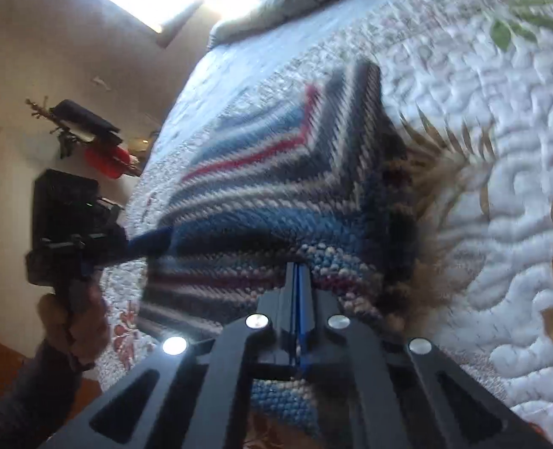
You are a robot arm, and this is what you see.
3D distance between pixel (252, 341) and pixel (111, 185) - 107 in
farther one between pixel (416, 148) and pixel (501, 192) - Pixel (416, 148)
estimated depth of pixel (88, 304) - 8 in
